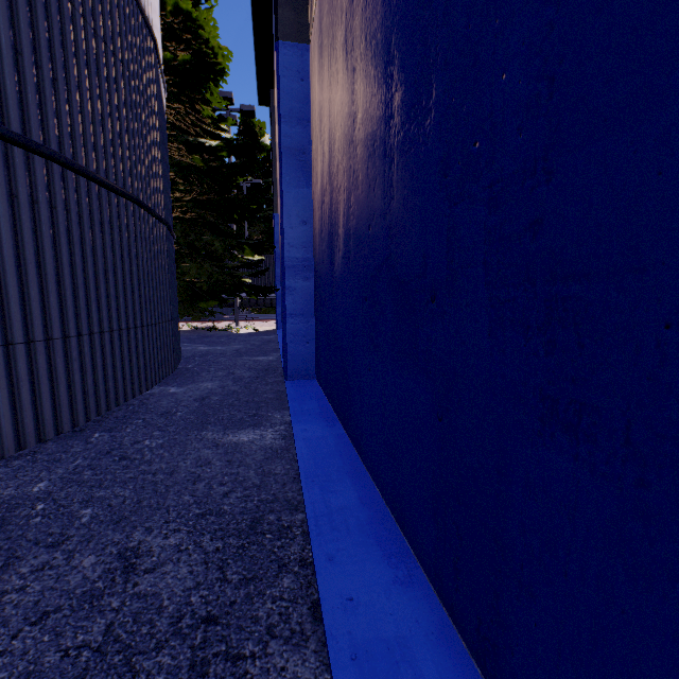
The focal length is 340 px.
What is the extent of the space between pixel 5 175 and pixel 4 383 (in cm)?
181

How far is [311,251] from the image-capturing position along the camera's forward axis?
5.34 metres

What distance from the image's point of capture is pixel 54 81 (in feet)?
11.2

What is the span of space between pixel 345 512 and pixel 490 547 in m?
1.15

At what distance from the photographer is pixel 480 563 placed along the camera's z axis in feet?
3.78

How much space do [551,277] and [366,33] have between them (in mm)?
2355

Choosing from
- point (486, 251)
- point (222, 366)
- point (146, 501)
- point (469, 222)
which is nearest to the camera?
point (486, 251)

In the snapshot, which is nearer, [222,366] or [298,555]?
[298,555]

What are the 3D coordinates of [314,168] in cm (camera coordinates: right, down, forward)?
(-36, -247, 490)

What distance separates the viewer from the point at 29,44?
3143 millimetres

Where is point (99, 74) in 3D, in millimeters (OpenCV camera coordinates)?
(-2900, -3195, 4098)

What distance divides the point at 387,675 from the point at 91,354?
4.17 meters

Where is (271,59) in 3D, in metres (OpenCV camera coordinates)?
(-2.50, -10.20, 12.39)

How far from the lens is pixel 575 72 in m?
0.74

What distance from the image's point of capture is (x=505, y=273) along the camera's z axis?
981 mm

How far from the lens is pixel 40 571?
1702 mm

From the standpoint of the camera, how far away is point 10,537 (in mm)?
1951

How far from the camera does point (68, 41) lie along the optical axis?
3605 mm

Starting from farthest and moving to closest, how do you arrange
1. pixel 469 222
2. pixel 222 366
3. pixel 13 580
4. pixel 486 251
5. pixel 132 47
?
pixel 222 366 → pixel 132 47 → pixel 13 580 → pixel 469 222 → pixel 486 251

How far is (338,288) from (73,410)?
10.2 feet

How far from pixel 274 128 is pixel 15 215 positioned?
13.7 metres

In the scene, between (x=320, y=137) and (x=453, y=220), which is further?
(x=320, y=137)

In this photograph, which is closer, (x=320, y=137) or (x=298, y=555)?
(x=298, y=555)
